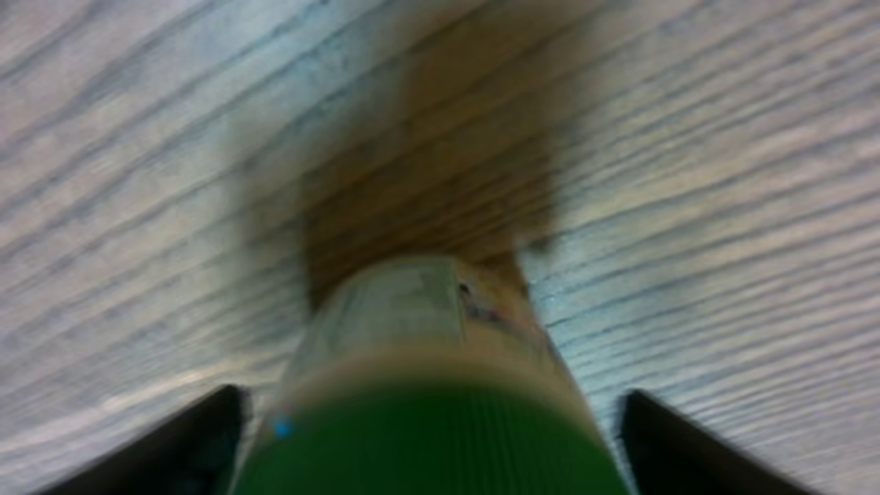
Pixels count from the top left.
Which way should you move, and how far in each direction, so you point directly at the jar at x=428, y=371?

0.1 cm to the left and 2.3 cm up

